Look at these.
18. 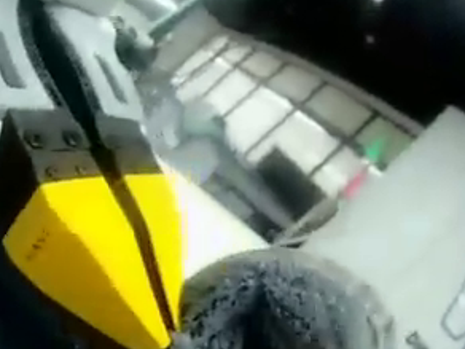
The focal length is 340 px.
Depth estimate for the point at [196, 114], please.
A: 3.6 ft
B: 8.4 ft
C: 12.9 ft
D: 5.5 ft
B
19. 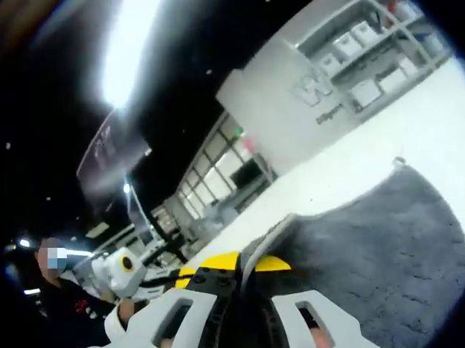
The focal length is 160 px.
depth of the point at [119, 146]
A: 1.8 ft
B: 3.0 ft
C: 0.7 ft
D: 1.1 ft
A
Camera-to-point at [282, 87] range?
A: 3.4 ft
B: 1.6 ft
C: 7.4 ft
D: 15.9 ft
C
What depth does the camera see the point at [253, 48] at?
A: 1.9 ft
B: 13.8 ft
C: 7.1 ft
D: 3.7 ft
C
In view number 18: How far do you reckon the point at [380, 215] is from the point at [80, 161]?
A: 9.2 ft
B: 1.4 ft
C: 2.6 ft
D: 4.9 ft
A
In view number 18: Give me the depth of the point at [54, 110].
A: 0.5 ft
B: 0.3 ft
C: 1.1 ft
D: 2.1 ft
B
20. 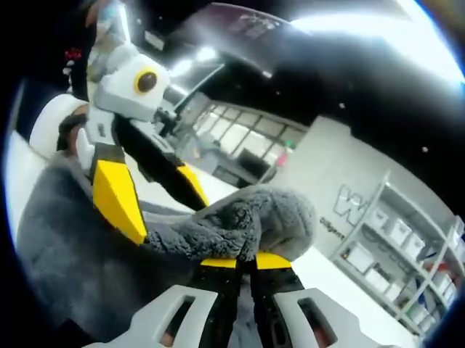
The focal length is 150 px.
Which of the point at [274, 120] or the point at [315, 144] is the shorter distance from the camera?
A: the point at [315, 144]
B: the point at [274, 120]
A
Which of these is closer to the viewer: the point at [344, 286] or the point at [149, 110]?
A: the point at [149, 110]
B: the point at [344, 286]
A
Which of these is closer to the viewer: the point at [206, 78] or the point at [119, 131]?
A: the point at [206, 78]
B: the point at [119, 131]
B
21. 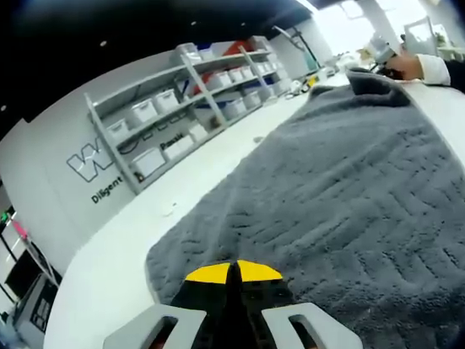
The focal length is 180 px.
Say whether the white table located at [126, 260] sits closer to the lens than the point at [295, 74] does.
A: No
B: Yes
B
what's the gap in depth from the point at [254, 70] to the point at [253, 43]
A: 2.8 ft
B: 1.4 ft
A
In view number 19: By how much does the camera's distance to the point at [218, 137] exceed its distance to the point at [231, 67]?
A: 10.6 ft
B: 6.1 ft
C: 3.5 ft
B
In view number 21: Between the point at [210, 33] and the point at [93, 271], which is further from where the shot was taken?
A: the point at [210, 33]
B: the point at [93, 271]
A
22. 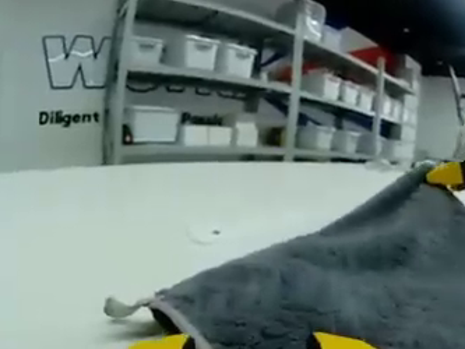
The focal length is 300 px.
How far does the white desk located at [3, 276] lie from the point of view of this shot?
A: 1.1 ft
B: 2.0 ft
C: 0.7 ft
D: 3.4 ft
C
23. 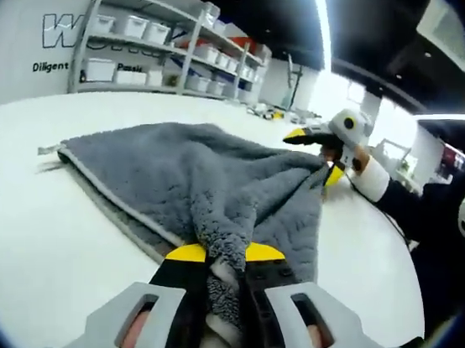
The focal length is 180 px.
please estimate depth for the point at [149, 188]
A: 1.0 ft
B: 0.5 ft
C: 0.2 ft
B
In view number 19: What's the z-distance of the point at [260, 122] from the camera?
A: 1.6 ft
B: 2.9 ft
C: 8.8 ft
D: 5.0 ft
C
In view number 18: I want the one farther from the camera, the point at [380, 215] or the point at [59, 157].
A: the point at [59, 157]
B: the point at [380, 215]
B
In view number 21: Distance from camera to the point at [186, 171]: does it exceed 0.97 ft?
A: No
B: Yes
B
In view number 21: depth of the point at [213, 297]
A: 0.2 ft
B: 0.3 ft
A
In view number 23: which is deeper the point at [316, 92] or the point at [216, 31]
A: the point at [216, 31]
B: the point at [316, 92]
B
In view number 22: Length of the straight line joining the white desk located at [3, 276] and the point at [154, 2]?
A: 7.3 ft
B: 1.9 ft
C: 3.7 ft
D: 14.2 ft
A
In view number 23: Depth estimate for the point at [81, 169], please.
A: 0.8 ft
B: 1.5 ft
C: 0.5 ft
C
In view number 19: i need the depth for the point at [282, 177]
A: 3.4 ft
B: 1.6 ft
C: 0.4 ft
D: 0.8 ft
A
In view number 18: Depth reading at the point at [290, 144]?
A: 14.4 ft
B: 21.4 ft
A
